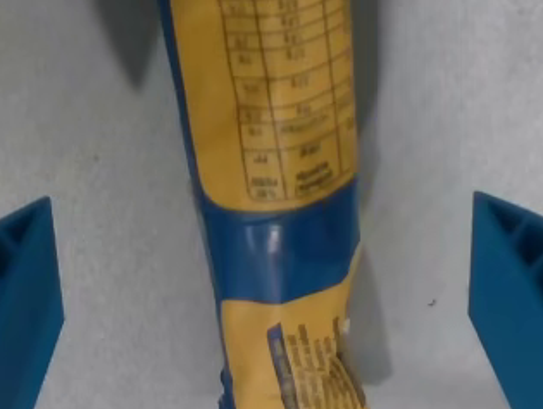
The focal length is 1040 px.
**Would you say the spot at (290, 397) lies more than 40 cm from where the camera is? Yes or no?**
no

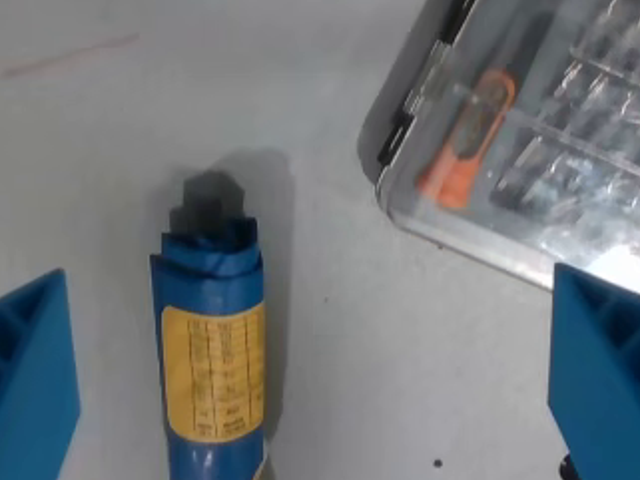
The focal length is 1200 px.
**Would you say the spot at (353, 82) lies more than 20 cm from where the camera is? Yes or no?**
yes

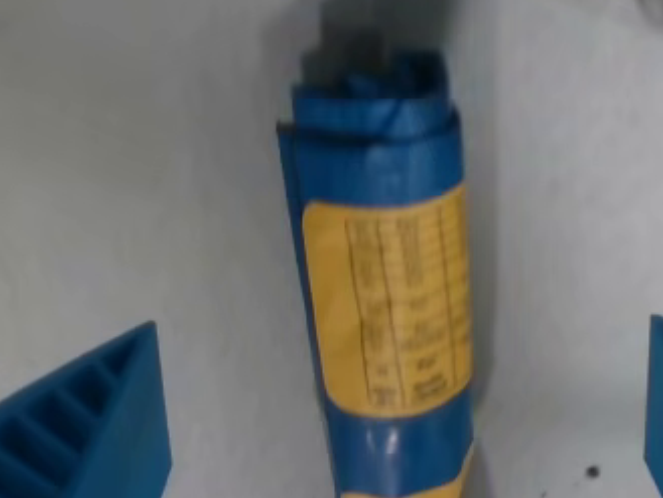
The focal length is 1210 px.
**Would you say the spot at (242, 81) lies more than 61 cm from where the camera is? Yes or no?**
no

